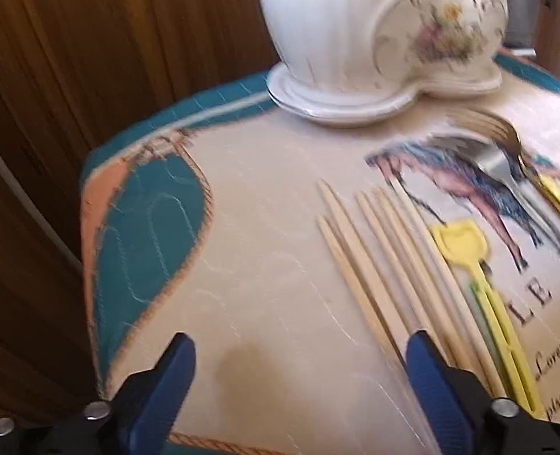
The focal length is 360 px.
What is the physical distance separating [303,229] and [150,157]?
4.59 inches

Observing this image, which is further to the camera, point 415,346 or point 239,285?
point 239,285

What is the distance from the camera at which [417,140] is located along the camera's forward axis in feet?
0.67

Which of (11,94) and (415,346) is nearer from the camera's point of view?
(415,346)

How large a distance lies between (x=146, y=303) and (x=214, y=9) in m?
0.39

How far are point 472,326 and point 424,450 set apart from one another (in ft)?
0.18

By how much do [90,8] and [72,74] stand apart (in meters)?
0.09

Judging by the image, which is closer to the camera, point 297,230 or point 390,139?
point 297,230

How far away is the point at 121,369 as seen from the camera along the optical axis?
131 mm

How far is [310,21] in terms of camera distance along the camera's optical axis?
0.16 metres

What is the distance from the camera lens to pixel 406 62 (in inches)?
7.34

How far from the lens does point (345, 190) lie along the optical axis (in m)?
0.18

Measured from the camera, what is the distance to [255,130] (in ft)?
0.74

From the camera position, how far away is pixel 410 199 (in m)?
0.17

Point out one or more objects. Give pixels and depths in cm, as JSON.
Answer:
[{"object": "yellow-headed utensil", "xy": [470, 247], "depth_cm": 15.0}, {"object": "white ceramic two-pot holder", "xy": [360, 4], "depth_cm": 14.4}, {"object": "cloth-covered table", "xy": [280, 275], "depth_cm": 15.4}, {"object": "silver fork", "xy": [504, 166], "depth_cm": 18.4}]

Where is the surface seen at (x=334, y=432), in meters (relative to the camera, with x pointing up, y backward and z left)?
(-0.071, -0.108, -0.019)

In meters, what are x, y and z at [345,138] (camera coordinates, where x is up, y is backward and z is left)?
(0.055, -0.212, -0.040)

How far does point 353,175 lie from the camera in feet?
0.62
